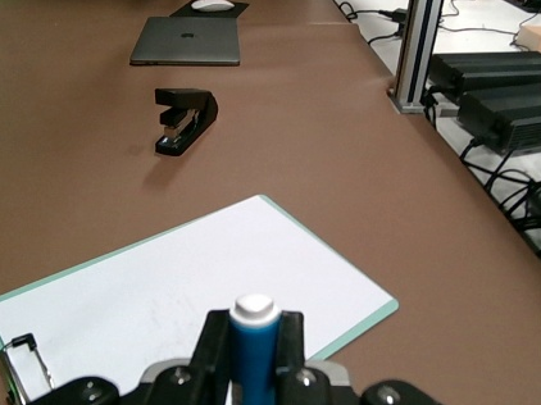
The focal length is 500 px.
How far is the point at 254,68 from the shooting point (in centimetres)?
95.4

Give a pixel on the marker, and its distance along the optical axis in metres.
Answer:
(255,359), 0.152 metres

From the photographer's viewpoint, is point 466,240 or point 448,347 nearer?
point 448,347

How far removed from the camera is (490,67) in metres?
0.882

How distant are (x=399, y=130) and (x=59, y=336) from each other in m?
0.557

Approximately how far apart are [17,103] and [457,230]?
0.682 meters

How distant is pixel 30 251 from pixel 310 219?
295mm

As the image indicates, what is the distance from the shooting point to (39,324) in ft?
1.420

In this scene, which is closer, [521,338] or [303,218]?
[521,338]

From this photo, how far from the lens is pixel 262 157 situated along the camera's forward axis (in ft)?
2.236

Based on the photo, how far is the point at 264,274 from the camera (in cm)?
49.3

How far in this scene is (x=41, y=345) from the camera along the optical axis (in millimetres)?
417

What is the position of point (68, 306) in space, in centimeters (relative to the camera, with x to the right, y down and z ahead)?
(-17.8, 9.1, 45.1)

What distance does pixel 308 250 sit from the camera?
52.5 centimetres

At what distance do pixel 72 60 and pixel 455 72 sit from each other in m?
0.720

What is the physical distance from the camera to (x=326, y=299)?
471mm

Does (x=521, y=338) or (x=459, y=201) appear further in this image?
(x=459, y=201)

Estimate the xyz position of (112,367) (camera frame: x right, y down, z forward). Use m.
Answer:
(-0.124, 0.128, 0.403)
